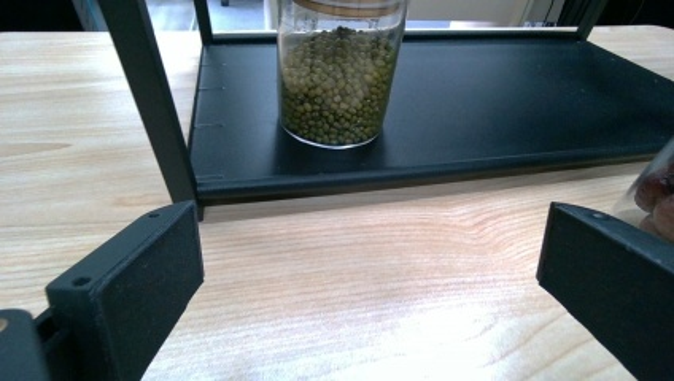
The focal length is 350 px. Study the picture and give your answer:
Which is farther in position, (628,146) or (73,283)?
(628,146)

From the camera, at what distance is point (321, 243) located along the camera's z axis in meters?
0.155

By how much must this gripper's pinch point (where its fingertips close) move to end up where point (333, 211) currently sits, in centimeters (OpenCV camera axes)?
(-1.2, 0.3, 5.7)

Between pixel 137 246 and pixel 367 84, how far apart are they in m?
0.138

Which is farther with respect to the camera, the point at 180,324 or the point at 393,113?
the point at 393,113

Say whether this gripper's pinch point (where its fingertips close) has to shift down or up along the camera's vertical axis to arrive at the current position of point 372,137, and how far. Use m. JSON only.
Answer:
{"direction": "up", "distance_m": 0.038}

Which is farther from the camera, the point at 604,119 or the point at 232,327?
the point at 604,119

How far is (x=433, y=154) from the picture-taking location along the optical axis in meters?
0.195

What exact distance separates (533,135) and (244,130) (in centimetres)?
17.7

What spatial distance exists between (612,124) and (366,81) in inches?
7.22

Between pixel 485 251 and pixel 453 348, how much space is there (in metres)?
0.052

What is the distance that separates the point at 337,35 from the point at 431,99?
0.356 ft

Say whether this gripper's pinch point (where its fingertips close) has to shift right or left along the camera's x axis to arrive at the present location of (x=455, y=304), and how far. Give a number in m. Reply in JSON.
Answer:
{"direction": "right", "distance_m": 0.038}

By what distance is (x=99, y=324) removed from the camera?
0.177ft

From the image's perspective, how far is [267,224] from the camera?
16.2 centimetres

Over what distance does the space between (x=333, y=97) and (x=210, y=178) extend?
72 millimetres

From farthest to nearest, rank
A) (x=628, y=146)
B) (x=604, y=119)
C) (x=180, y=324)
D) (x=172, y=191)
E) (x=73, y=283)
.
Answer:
(x=604, y=119)
(x=628, y=146)
(x=172, y=191)
(x=180, y=324)
(x=73, y=283)

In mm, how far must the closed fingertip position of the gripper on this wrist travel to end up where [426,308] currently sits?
51

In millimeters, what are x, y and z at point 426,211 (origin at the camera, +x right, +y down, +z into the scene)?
(45, 11, 174)

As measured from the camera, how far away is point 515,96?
0.255 metres

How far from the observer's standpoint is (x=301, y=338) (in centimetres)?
12.3

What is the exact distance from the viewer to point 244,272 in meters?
0.142

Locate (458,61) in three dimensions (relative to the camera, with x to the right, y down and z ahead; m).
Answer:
(0.105, -0.112, 0.296)

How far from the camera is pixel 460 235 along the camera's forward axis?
0.164m

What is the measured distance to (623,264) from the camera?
0.069m

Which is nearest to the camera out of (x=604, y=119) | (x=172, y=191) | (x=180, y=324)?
(x=180, y=324)

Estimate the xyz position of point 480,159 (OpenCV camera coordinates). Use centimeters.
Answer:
(7.7, -1.7, 18.4)
